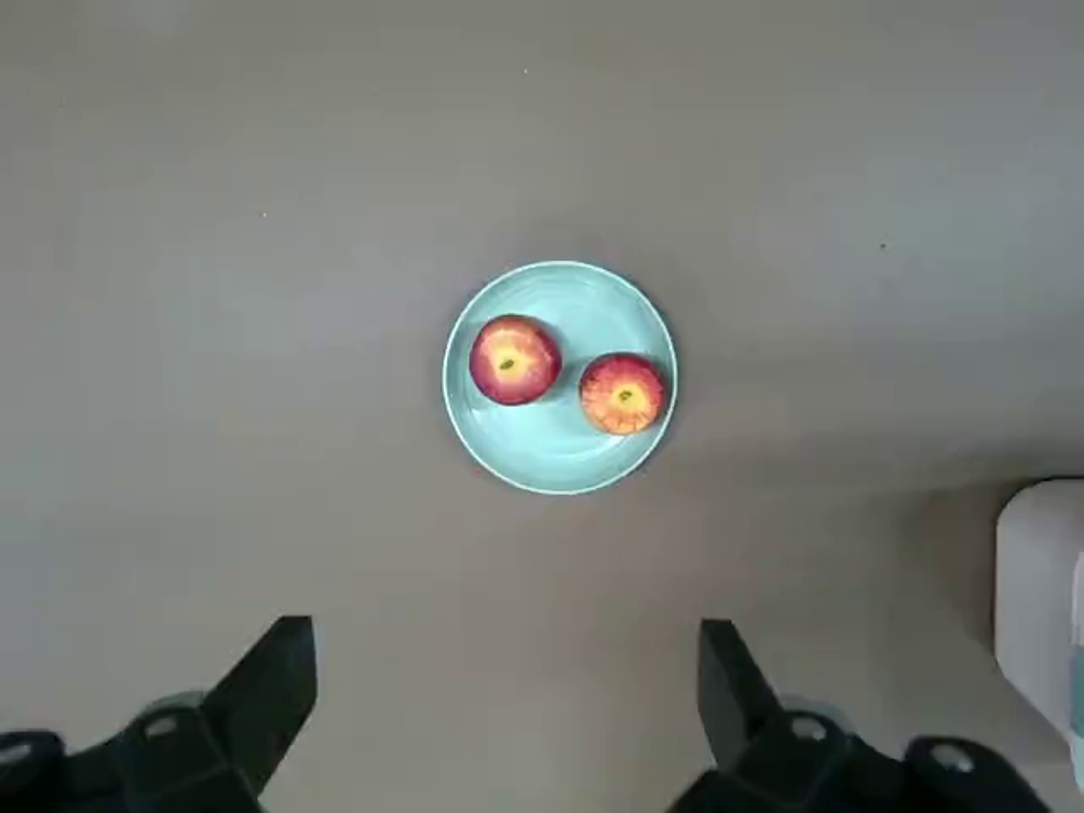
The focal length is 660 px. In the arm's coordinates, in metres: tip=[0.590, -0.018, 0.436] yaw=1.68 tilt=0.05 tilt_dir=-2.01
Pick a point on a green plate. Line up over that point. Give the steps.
Green plate: at (561, 468)
Going straight down, the gripper lands at: (563, 423)
Error right in the image ≈ -0.001 m
Error up in the image ≈ -0.040 m
Image right, in the arm's axes = (cos(yaw), sin(yaw)) = (cos(1.68), sin(1.68)) = (-0.109, 0.994)
Image up, in the arm's axes = (-sin(yaw), cos(yaw)) = (-0.994, -0.109)
Move = error right * image right + error up * image up = -0.001 * (-0.109, 0.994) + (-0.040) * (-0.994, -0.109) = (0.040, 0.003) m
Goal = tip + move = (0.590, -0.018) + (0.040, 0.003) = (0.630, -0.015) m
Distance to move = sqrt(0.040^2 + 0.003^2) = 0.040 m
Lined up already (within 0.02 m)? 0.040 >= 0.02, so no
